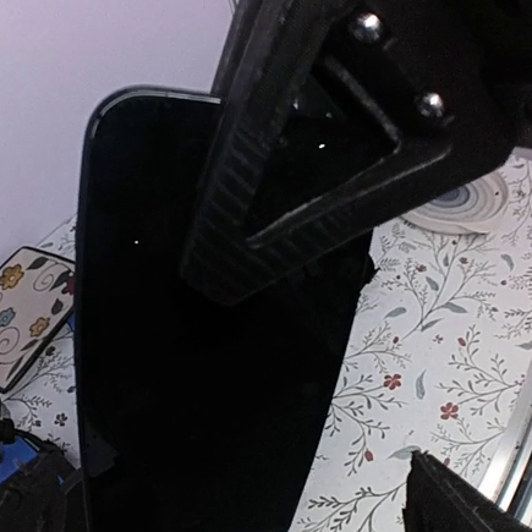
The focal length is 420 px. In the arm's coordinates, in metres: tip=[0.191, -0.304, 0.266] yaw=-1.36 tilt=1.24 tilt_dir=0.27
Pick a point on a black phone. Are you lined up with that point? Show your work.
Black phone: at (204, 396)
Going straight down, the gripper lands at: (254, 513)
Error right in the image ≈ -0.007 m
Error up in the image ≈ 0.022 m
Image right, in the arm's axes = (cos(yaw), sin(yaw)) = (cos(-1.36), sin(-1.36)) = (0.209, -0.978)
Image up, in the arm's axes = (-sin(yaw), cos(yaw)) = (0.978, 0.209)
Move = error right × image right + error up × image up = -0.007 × (0.209, -0.978) + 0.022 × (0.978, 0.209) = (0.020, 0.011) m
New position = tip + move = (0.191, -0.304) + (0.020, 0.011) = (0.211, -0.293) m
Distance to move = √(0.020² + 0.011²) = 0.023 m
Lined up (within 0.02 m)? 0.023 ≥ 0.02, so no
